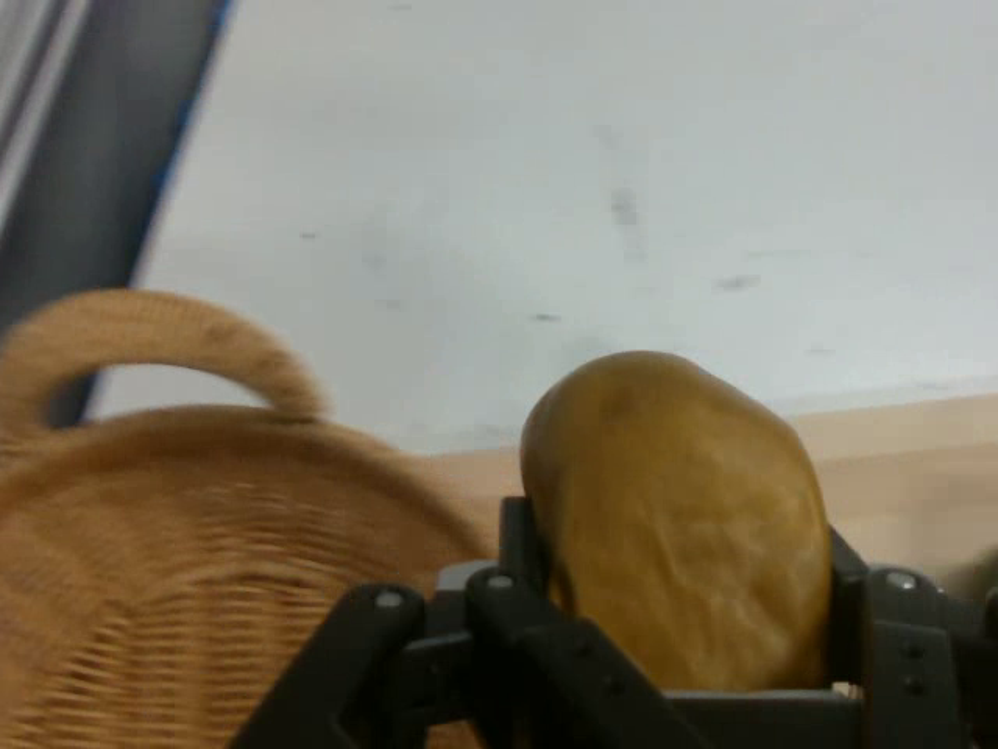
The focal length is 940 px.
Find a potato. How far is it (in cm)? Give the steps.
Pixel: (679, 506)
Edges: (538, 521), (828, 521)
Size in pixels = 828 - 538 = 290 px
True size ≈ 4.5 cm
Depth = focal length · true size / size in pixels = 940 · 4.5 / 290 = 14.6 cm
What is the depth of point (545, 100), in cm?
46.2
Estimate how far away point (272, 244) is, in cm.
44.2
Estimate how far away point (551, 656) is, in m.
0.107
